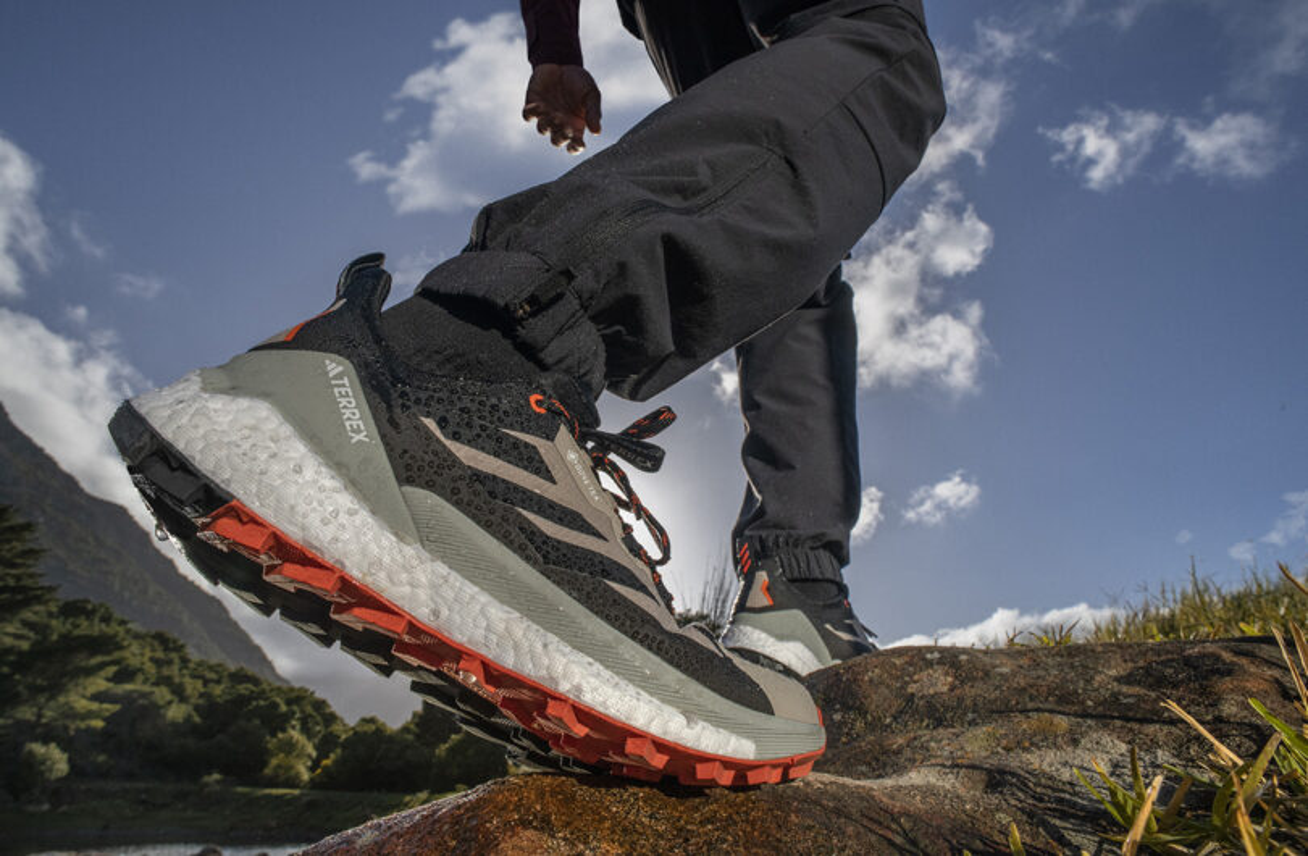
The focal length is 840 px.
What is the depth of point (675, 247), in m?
0.362
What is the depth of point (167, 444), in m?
0.304
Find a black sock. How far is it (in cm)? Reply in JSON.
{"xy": [454, 339], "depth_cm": 34.8}
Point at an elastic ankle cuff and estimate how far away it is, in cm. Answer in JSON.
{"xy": [527, 309], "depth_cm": 33.9}
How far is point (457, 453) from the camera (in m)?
0.346
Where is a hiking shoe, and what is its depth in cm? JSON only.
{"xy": [464, 541], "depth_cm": 33.5}
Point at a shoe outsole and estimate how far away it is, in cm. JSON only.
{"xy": [406, 637], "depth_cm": 31.5}
